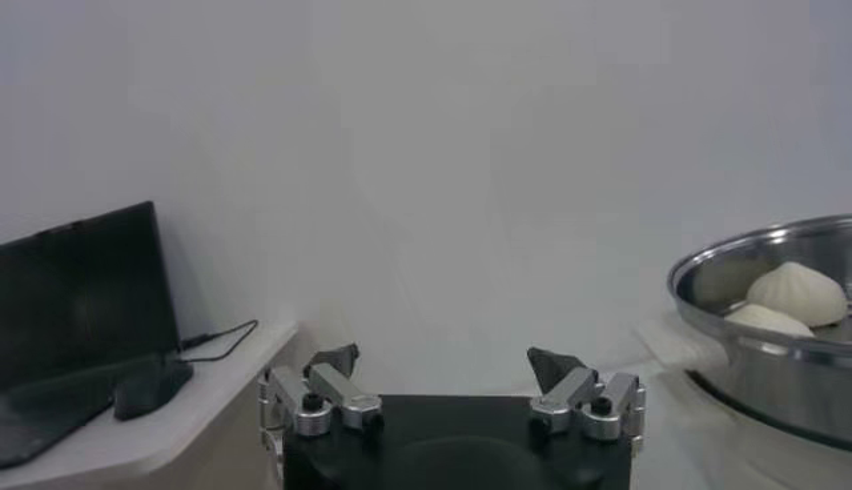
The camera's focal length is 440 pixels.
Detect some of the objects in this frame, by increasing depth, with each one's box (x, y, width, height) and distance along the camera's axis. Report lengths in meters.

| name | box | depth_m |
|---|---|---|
| metal steamer pot | [668, 214, 184, 236] | 0.286 |
| white steamed bun | [726, 304, 87, 33] | 0.367 |
| white steamed bun | [747, 262, 101, 66] | 0.407 |
| black computer mouse | [113, 356, 80, 65] | 0.527 |
| black laptop | [0, 202, 178, 265] | 0.742 |

